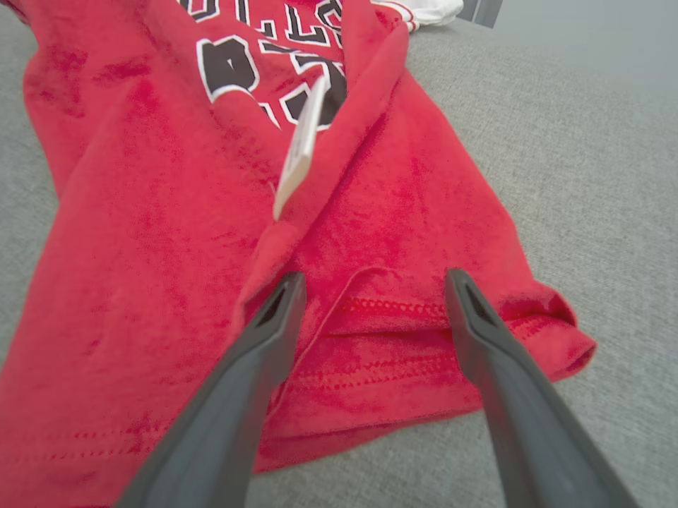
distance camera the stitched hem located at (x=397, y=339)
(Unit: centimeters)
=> 11.4
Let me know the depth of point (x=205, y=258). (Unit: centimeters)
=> 12.8
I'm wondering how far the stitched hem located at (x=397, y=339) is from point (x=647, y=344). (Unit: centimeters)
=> 9.5
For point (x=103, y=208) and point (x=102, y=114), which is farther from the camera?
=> point (x=102, y=114)
